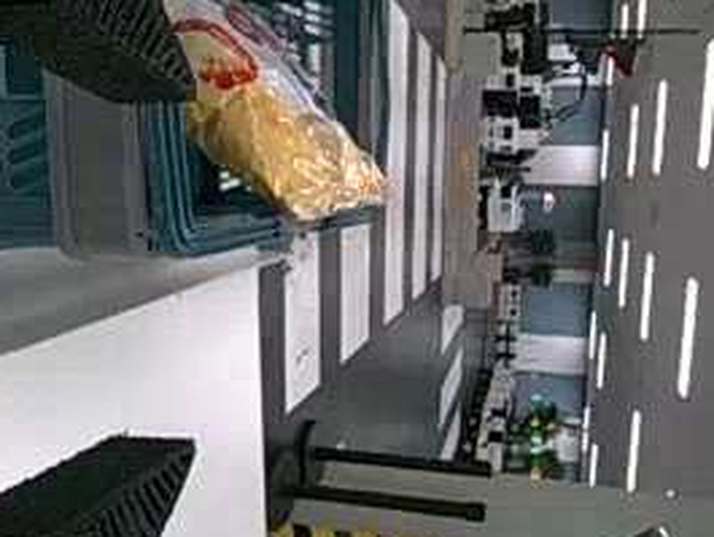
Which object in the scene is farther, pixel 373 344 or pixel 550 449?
pixel 550 449

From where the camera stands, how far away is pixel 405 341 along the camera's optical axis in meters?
4.897

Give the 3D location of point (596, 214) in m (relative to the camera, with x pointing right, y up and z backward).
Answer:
(5.473, 1.231, -12.845)

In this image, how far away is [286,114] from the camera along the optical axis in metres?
0.323

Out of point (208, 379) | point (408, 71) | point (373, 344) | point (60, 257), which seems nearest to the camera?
point (60, 257)

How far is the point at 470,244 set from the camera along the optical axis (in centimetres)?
714.5

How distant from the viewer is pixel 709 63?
5440mm

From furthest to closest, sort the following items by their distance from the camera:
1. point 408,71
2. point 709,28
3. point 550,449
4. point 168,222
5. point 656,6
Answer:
point 550,449 > point 656,6 > point 709,28 > point 408,71 > point 168,222

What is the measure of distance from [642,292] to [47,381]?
903.6 cm

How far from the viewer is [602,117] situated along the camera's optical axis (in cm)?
1271.7

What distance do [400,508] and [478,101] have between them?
635.6cm

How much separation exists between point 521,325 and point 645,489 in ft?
22.159

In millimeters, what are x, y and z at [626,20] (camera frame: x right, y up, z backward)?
(5088, 4692, -10544)

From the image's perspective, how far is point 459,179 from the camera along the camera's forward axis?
688.6 centimetres

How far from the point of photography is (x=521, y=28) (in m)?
7.848

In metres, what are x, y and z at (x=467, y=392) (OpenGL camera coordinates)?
(1.875, -2.087, -9.696)

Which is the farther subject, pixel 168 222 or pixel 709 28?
pixel 709 28

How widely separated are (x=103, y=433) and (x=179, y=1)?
0.289 metres

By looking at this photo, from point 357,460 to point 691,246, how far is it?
4.850 meters

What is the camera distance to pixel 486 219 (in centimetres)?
912.5

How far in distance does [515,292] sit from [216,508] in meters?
13.330

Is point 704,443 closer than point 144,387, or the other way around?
point 144,387

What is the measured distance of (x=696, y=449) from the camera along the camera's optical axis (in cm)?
527.1
